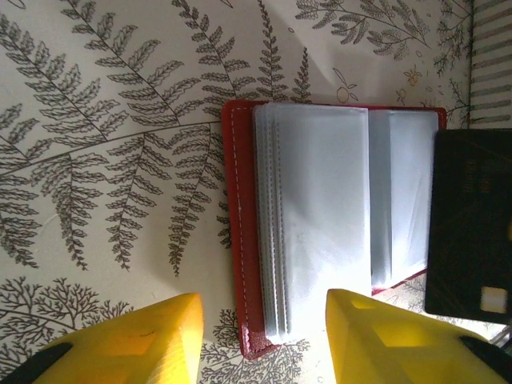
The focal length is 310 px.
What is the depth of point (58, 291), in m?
0.093
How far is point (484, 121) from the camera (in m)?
0.222
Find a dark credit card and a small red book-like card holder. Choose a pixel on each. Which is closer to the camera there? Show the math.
Dark credit card: at (470, 242), depth ≈ 13.5 cm
Small red book-like card holder: at (237, 111), depth ≈ 11.5 cm
Comparison: 11.5 < 13.5
Answer: small red book-like card holder
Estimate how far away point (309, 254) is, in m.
0.130
